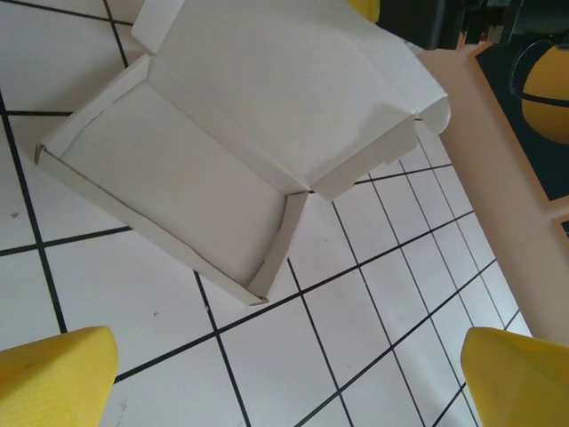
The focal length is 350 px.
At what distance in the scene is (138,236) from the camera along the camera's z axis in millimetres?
273

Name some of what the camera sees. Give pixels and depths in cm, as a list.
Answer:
- raised lid (276, 84): 29.8 cm
- wooden side rail (507, 133): 65.8 cm
- tray (178, 191): 30.8 cm

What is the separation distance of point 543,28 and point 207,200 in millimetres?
271

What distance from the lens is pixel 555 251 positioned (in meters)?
0.63

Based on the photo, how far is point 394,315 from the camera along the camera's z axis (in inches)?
16.80

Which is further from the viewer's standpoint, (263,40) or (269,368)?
(269,368)

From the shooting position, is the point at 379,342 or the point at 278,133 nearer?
the point at 278,133

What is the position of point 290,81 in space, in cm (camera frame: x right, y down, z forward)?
(0.6, -11.2, 29.2)

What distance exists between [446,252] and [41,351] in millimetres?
579

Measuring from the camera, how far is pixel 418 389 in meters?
0.41

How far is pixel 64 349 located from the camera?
0.08 metres

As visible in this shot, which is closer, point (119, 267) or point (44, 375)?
point (44, 375)

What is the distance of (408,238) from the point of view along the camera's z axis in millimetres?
507

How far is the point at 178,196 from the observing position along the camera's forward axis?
0.31 metres

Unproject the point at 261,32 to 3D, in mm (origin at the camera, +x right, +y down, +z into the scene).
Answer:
(-16, -141, 270)

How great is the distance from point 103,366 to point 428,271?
0.50 m

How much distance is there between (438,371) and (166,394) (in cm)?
34.7

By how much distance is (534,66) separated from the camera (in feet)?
2.02
